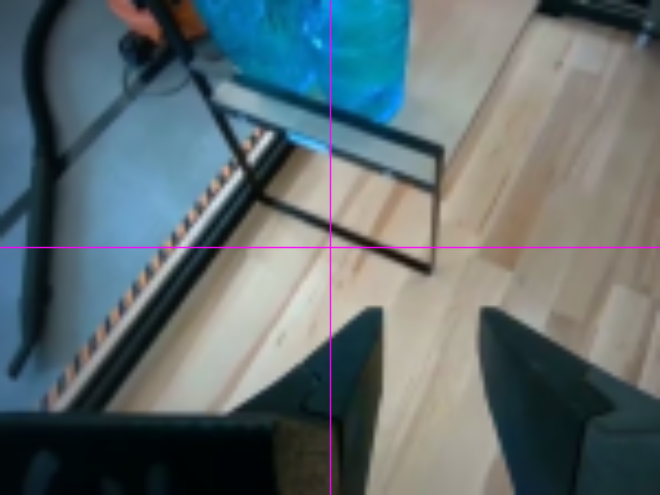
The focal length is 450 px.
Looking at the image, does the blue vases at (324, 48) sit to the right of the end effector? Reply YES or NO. NO
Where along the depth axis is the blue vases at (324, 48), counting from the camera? 27.2 cm
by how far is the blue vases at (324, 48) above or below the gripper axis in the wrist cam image Up 7.8 cm
